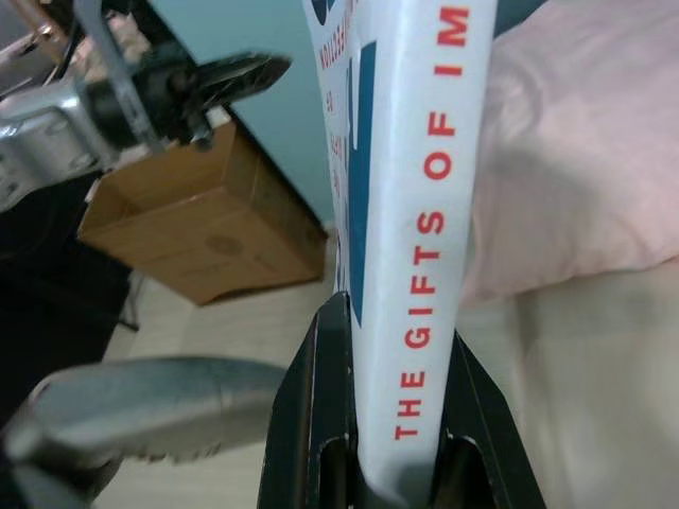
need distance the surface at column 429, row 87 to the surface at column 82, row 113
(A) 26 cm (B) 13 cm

A

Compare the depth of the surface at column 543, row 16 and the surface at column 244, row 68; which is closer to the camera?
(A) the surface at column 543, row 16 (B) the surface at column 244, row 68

B

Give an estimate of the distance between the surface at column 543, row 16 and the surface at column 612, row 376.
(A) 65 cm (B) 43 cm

B

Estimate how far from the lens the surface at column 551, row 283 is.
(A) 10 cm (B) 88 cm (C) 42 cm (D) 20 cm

C

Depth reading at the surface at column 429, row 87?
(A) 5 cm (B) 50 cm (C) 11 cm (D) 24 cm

A

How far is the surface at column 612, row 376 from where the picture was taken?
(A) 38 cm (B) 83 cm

A

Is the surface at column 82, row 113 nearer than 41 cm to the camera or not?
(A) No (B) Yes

B

